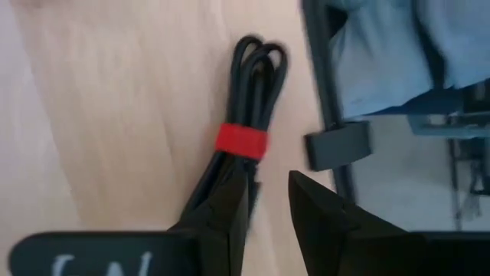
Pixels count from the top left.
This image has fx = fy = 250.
how much the gripper must go left-right, up-down and front-back for touching the red strap? Give it in mm.
13 mm left, 13 mm up and 20 mm forward
